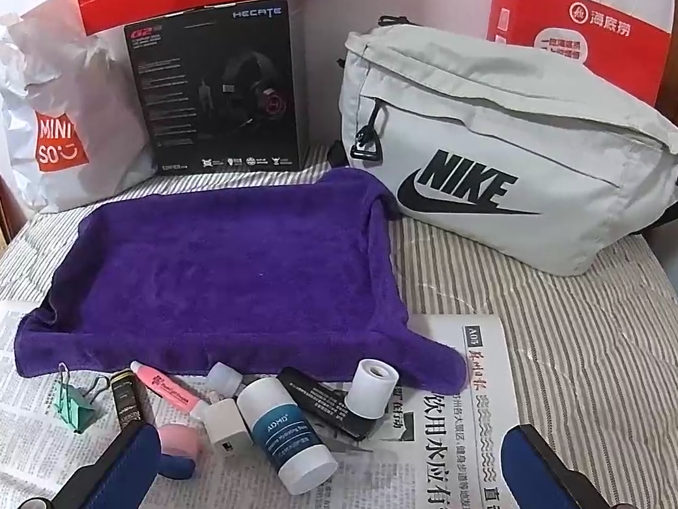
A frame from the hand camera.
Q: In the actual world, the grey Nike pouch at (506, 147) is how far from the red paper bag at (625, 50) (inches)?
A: About 10.0 inches.
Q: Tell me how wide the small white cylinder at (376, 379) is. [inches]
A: About 1.1 inches.
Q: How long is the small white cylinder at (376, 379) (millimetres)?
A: About 40 millimetres.
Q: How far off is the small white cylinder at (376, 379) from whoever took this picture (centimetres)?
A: About 25.8 centimetres.
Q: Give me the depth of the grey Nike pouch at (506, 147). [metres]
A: About 0.322 metres.
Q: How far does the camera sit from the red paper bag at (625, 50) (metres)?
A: About 0.308 metres.
